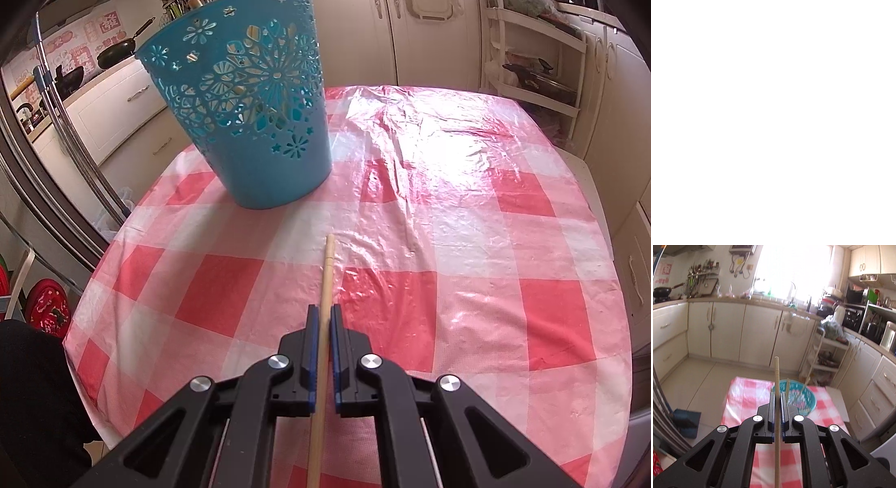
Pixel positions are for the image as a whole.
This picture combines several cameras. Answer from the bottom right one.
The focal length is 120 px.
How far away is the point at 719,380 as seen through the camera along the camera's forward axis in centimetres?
110.0

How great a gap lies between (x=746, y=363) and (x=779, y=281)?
50.28 inches

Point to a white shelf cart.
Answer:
[828,357]

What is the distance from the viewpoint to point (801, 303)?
4.983 feet

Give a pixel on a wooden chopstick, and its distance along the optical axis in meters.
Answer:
(777, 371), 0.147 meters

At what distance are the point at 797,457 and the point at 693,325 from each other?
147.3 centimetres

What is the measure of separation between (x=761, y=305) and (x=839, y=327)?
0.78 metres

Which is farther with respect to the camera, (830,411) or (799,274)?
(799,274)

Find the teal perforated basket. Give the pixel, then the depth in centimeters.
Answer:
[810, 400], 32.4 centimeters

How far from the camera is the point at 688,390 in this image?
2.780ft

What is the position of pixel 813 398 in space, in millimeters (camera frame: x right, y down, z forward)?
(114, 92, 316)

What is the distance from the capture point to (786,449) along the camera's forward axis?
298 mm

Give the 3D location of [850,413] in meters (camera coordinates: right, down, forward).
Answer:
(0.719, 0.447, 0.855)

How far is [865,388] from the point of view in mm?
746

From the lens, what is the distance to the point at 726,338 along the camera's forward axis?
1163 millimetres

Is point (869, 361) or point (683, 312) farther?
point (683, 312)

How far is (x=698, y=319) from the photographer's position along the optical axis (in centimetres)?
100.7

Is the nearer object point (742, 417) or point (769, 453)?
point (769, 453)

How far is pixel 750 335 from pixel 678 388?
94.3 centimetres

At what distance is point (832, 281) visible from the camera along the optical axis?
126.1 centimetres
